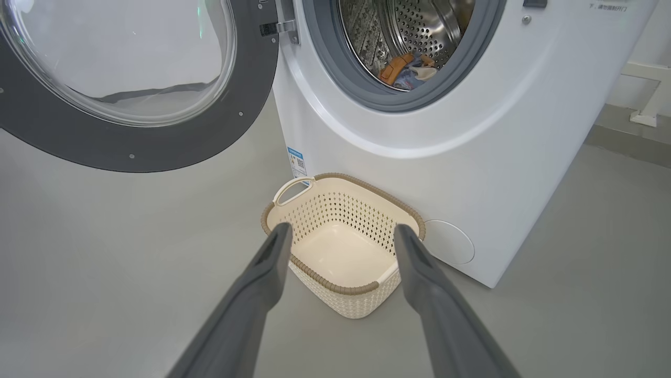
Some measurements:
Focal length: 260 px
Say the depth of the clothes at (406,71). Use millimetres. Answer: 543mm
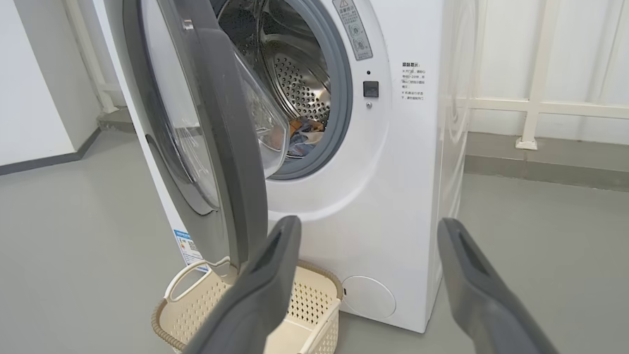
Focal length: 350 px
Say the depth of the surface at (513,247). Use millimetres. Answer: 777mm
